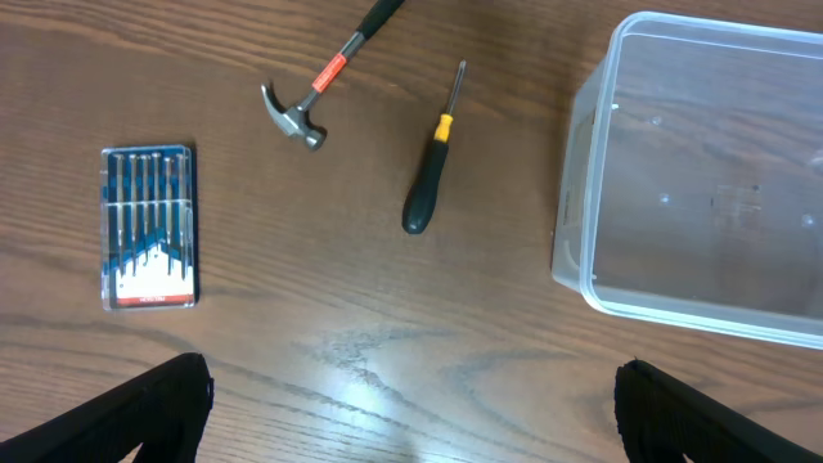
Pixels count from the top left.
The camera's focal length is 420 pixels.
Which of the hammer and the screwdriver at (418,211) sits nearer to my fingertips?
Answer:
Pretty sure it's the screwdriver.
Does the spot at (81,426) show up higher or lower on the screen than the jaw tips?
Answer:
In the picture, the spot at (81,426) appears lower than the jaw tips.
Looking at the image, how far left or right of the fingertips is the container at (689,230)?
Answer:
About 8.9 inches to the right.
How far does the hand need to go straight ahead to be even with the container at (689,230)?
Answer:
Approximately 9.3 inches.
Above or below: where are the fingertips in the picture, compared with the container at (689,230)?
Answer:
In the picture, the fingertips are below the container at (689,230).
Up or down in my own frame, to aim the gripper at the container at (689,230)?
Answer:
It's down.
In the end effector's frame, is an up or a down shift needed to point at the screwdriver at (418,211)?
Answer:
You'd move down.
